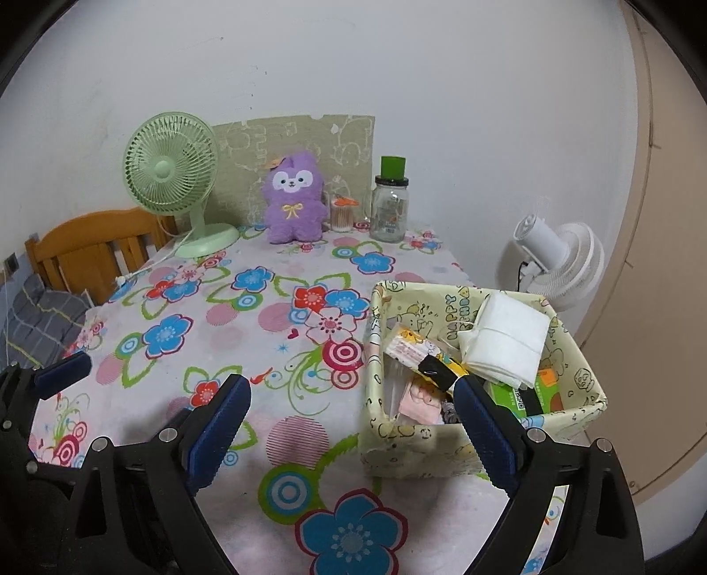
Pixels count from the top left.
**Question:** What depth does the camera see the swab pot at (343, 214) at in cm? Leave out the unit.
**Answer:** 61.0

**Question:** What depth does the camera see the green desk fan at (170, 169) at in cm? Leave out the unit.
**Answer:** 37.7

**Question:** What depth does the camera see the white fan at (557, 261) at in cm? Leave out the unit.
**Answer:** 58.2

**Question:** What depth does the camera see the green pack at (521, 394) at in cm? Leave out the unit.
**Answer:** 18.7

